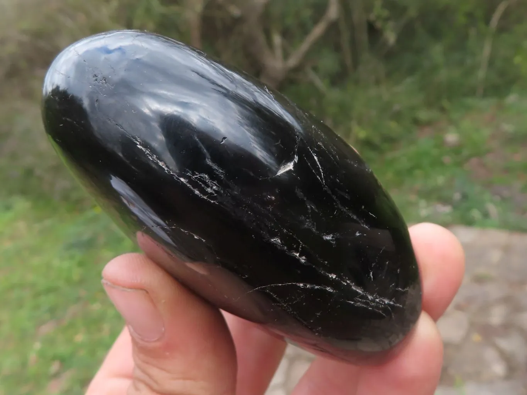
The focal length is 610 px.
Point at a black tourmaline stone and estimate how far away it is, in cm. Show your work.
Position in the image: (235, 191)
Endpoints: (58, 57), (411, 325)
Size in the image = sqrt((411 - 58)^2 + (325 - 57)^2) = 443 px
Real size: about 8.8 cm
Depth = focal length * real size / size in the image = 610 * 8.8 / 443 = 12.1 cm
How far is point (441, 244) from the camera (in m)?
0.17
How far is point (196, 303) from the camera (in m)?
0.15
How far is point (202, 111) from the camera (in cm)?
11.6
